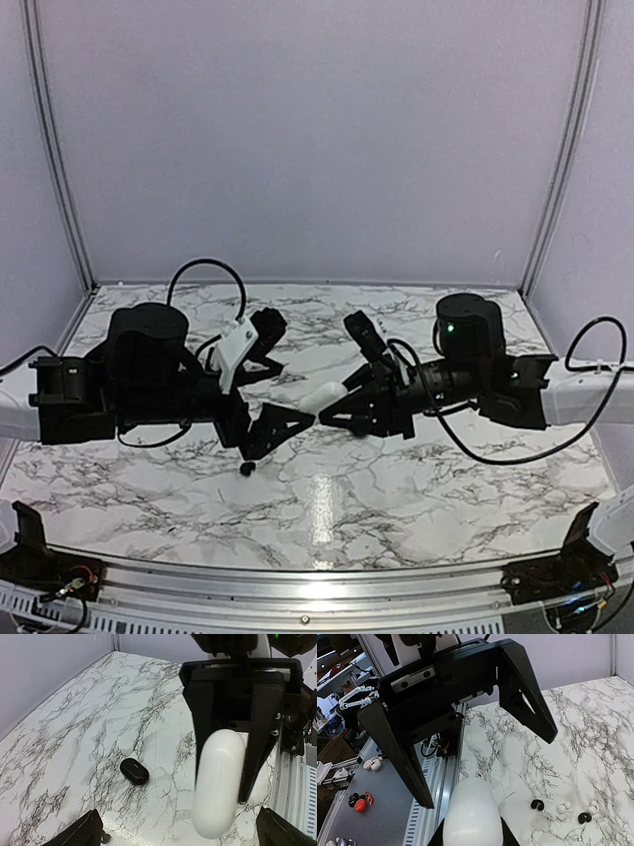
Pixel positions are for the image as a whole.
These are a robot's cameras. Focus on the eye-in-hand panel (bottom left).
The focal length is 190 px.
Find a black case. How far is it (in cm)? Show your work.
Pixel: (134, 772)
Opposite edges: (127, 779), (141, 764)
Size in the image = √((141 - 127)² + (779 - 764)²) = 21 px
True size ≈ 4.0 cm
Distance from the camera = focal length · true size / size in the image = 190 · 4.0 / 21 = 36.2 cm
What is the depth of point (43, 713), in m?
0.487
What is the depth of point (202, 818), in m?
0.095
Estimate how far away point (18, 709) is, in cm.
46.1
